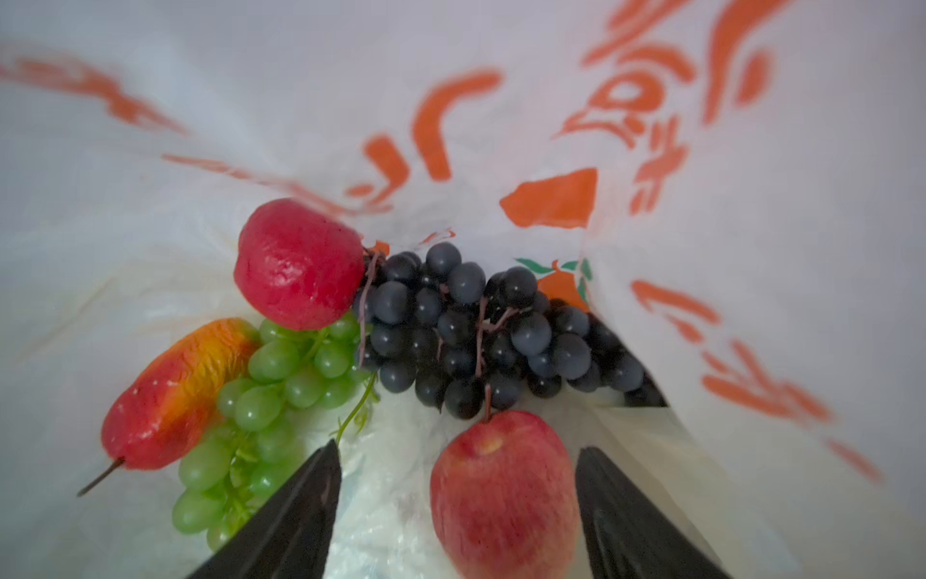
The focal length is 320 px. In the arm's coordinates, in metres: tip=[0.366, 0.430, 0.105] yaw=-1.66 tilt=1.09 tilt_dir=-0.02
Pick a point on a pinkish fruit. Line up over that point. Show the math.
Pinkish fruit: pixel (500, 497)
Spot straight below the gripper: (472, 483)
Offset right in the picture ≈ 0.010 m
Offset up in the picture ≈ -0.005 m
Picture right, in the arm's axes = (cos(yaw), sin(yaw)) = (cos(-1.66), sin(-1.66)) = (-0.089, -0.996)
Picture up, in the arm's axes = (-sin(yaw), cos(yaw)) = (0.996, -0.089)
Move = offset right * picture right + offset up * picture up = 0.010 * (-0.089, -0.996) + (-0.005) * (0.996, -0.089) = (-0.006, -0.010) m
Target = tip + move = (0.366, 0.430) + (-0.006, -0.010) = (0.360, 0.420) m
Length of the move = sqrt((-0.006)^2 + (-0.010)^2) = 0.012 m
Already lined up (within 0.02 m)? 0.012 < 0.02, so yes
